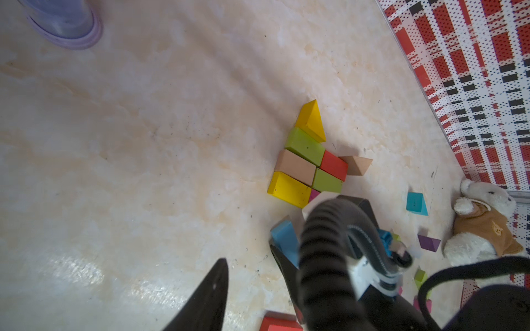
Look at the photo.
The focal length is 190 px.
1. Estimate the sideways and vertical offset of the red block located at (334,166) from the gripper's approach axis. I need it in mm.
The gripper should go 104 millimeters right and 47 millimeters down.
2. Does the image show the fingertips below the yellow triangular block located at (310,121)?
Yes.
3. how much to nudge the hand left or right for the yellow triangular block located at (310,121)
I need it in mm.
Looks like 57 millimeters right.
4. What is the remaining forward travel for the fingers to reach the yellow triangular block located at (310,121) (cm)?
I'd say 18.6 centimeters.
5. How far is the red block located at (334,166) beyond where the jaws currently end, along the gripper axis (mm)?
Still 197 millimeters.
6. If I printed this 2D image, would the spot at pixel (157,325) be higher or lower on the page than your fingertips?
The spot at pixel (157,325) is lower in the 2D image.
